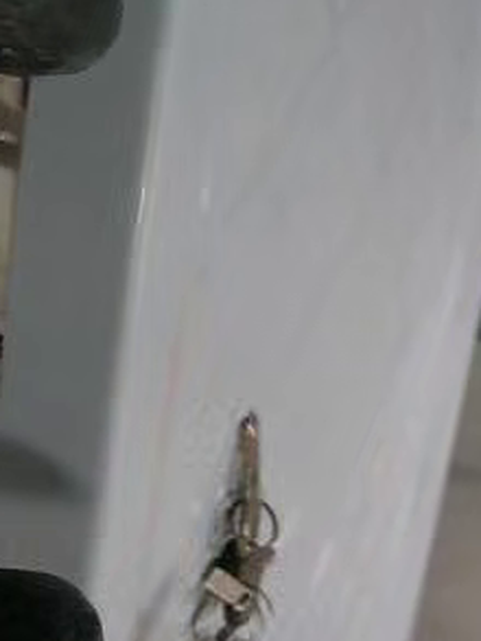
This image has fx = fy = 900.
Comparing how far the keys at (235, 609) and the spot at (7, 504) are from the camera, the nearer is the spot at (7, 504).
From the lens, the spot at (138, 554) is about 30.7 cm away.
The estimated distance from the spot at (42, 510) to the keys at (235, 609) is 13.5 cm.
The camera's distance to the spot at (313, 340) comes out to 43.0 cm.
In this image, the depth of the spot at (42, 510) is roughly 28.0 cm.
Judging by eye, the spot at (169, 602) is 34.4 cm from the camera.
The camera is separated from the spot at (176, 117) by 25.0 cm.
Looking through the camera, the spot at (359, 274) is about 48.1 cm away.
